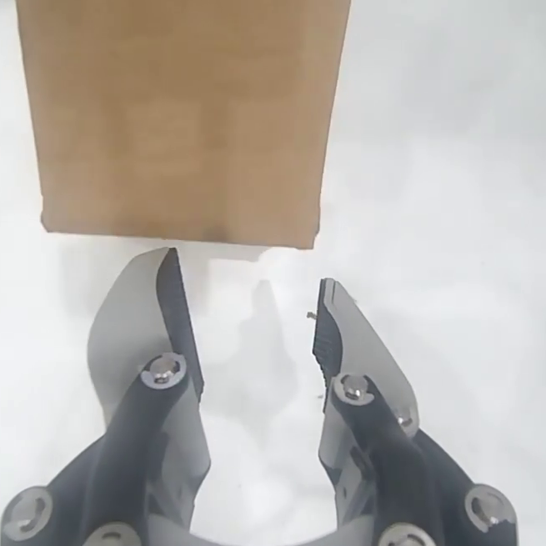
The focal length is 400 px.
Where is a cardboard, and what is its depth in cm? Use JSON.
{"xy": [182, 35], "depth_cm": 10.0}
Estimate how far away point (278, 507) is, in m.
0.22
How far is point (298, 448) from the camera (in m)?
0.22
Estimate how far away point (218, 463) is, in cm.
21.3
